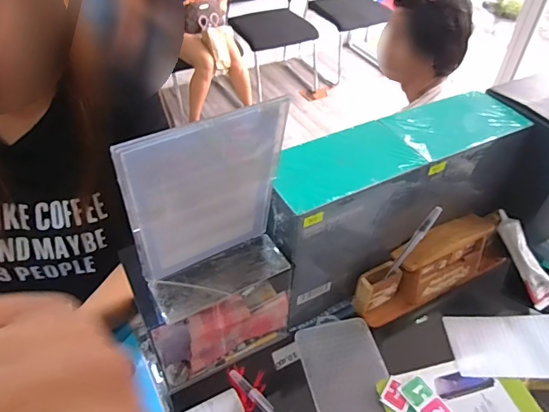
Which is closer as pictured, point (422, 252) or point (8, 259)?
point (422, 252)

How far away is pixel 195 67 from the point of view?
2.338 m

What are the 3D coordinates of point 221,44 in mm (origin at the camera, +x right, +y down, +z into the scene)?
(-282, -866, 2340)

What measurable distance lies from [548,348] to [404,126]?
1.018 ft

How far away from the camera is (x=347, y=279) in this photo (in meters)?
0.535

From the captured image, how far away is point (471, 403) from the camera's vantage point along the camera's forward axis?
0.472 metres

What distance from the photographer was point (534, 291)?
552 millimetres

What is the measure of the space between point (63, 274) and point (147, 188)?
0.408m

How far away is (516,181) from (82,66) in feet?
1.915

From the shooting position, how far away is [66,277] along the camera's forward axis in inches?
25.31

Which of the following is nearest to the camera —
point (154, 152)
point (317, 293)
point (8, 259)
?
point (154, 152)

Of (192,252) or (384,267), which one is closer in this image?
(192,252)

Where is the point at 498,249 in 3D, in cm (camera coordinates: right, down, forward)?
(31.1, 6.1, 60.6)

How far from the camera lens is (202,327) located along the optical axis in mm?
431

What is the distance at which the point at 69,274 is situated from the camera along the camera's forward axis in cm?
64.4

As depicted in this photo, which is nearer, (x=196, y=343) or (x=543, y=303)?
(x=196, y=343)

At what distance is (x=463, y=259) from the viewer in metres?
0.561

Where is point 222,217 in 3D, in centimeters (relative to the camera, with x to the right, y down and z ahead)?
(-4.7, 1.0, 39.3)

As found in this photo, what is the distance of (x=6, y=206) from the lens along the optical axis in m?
0.575

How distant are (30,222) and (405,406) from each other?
52.0 cm

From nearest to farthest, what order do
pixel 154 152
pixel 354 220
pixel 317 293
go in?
pixel 154 152 → pixel 354 220 → pixel 317 293

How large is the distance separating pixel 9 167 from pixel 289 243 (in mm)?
388

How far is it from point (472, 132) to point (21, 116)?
1.826 feet
